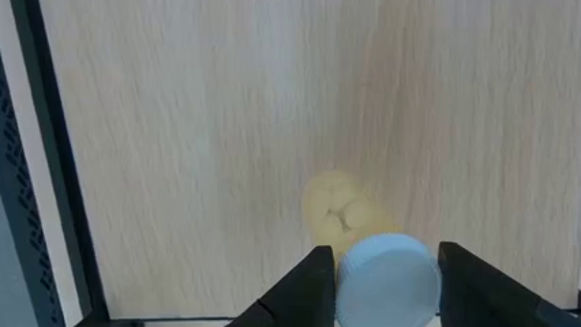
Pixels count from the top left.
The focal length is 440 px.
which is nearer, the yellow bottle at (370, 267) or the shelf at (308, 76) the yellow bottle
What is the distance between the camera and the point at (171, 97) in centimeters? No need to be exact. 18 centimetres
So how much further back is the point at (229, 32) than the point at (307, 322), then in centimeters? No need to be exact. 10 centimetres
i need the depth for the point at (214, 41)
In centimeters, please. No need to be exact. 17 centimetres
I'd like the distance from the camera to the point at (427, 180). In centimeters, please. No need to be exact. 16 centimetres
